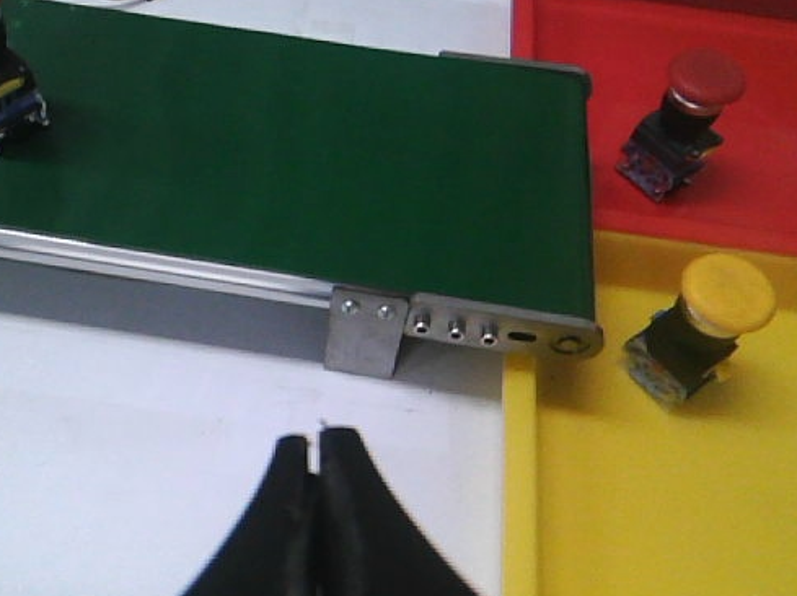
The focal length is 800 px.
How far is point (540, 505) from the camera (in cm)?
35.3
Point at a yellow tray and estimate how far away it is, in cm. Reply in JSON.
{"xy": [672, 534], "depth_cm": 34.7}
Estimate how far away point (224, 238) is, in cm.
34.6
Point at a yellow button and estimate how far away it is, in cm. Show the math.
Location: (730, 298)
Endpoints: (682, 294), (774, 294)
Size in the image = 774 − 682 = 92 px
True size ≈ 3.7 cm
Distance from the camera = focal length × true size / size in the image = 800 × 3.7 / 92 = 32.2 cm
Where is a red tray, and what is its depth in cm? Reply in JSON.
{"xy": [607, 5], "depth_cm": 55.4}
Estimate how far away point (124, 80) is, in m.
0.397
